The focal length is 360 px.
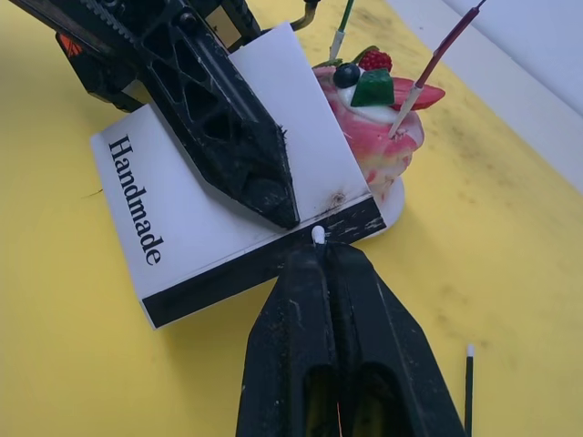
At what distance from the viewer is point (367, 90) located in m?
0.191

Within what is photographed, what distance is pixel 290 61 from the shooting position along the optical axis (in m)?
0.121

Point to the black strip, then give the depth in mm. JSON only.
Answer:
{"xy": [264, 265], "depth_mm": 116}

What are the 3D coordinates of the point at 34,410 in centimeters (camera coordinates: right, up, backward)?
(-9.9, -7.4, -13.4)

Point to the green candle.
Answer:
(346, 15)

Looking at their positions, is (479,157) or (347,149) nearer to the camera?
(347,149)

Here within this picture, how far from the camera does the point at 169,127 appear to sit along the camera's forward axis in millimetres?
128

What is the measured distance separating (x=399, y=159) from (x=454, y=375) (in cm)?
12.8

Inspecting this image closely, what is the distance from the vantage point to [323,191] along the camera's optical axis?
0.373ft

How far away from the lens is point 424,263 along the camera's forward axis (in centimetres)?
24.4

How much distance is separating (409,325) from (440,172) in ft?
0.920

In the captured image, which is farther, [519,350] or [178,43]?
[519,350]

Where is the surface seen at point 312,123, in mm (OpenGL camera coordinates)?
(7, 31, -117)

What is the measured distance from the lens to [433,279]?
0.239 m

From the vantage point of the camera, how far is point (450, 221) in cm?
28.1

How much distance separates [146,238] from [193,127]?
0.043 metres

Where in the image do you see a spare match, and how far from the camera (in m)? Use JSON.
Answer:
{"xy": [469, 382], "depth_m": 0.197}

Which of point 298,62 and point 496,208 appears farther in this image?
point 496,208

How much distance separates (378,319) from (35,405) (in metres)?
0.145

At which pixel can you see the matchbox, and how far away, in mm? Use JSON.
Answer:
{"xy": [190, 219], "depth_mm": 121}

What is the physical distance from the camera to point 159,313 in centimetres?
12.0

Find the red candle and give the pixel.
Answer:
(434, 62)

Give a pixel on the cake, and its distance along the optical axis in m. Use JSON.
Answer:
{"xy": [378, 137], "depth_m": 0.193}
